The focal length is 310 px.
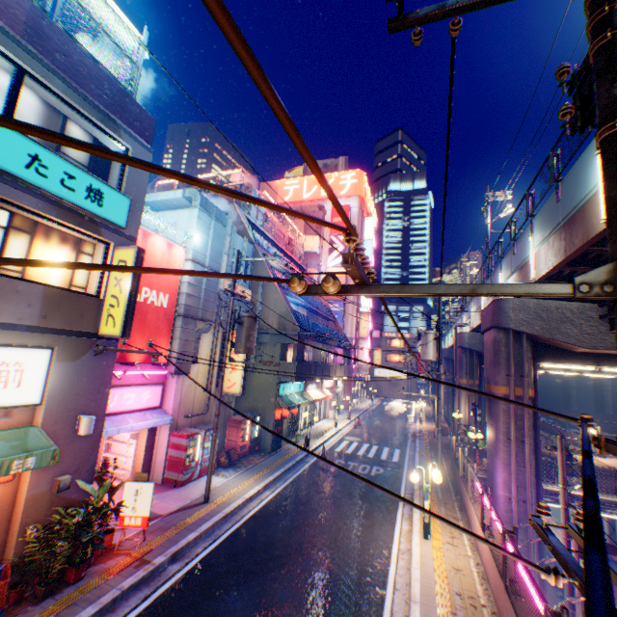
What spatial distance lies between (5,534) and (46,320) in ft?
15.6

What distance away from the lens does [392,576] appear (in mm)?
8656

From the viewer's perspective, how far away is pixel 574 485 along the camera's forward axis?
15.4 m

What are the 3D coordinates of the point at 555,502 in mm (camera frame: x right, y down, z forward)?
(14240, 11187, 17766)

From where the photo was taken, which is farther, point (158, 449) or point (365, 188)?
point (365, 188)

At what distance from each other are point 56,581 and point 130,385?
20.3ft

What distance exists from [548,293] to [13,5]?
10955 millimetres

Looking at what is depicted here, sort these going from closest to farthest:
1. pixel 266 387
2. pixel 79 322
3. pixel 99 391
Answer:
pixel 79 322, pixel 99 391, pixel 266 387

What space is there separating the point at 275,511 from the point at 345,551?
10.7 feet

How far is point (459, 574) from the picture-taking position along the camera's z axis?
28.3 feet

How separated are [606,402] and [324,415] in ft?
215

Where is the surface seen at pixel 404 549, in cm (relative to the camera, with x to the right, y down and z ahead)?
(310, 778, 998)

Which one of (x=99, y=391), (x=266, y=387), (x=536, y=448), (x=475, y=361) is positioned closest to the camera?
(x=99, y=391)

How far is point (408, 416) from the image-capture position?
3775 cm

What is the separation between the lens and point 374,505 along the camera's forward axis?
42.5 ft

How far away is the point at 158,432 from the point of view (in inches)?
529

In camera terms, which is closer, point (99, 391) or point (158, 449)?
point (99, 391)

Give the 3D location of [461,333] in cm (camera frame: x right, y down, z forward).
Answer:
(1381, 222, 2789)

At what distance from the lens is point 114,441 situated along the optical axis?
1308 centimetres

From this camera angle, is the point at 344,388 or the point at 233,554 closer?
the point at 233,554

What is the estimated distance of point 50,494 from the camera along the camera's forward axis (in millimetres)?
7359

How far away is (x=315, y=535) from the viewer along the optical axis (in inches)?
408

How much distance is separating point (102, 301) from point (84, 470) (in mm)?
4483
